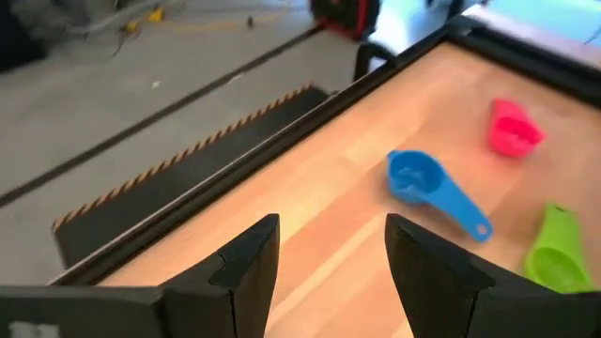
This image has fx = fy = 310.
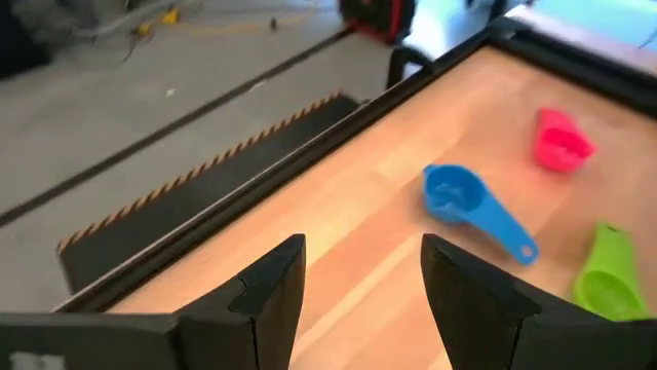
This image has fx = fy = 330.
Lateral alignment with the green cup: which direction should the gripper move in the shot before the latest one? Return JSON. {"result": "right"}
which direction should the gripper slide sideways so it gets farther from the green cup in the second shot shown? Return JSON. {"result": "left"}
